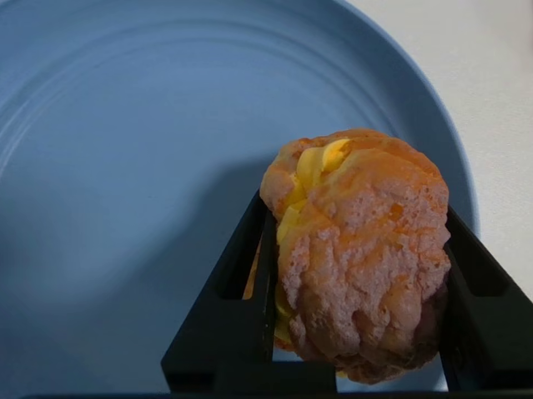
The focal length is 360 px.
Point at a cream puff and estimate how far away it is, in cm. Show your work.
Location: (366, 249)
Edge pixels: (278, 265), (443, 248)
Size in pixels = sqrt((443 - 278)^2 + (265 - 248)^2) = 166 px
Real size ≈ 4.4 cm
Distance = focal length * real size / size in pixels = 360 * 4.4 / 166 = 9.5 cm
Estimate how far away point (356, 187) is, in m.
0.096
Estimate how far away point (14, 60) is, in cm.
11.9
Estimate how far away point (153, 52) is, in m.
0.140
